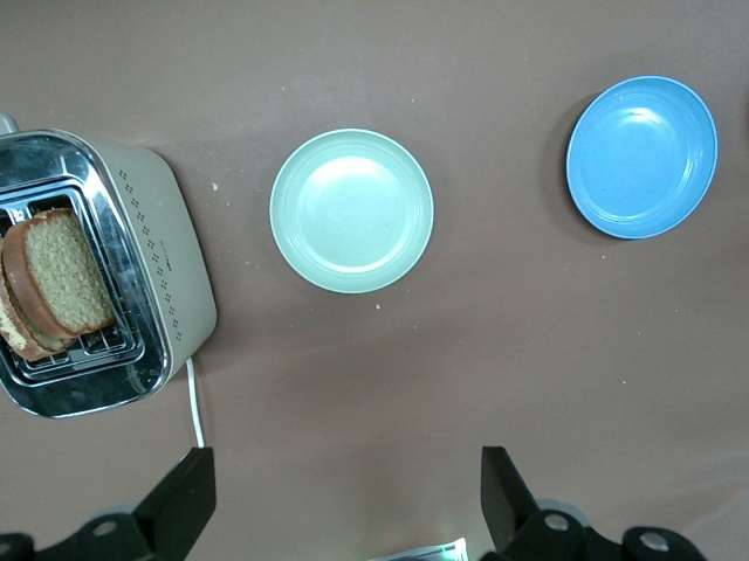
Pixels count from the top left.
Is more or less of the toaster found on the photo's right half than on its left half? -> less
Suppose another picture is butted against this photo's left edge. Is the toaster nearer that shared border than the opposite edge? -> yes
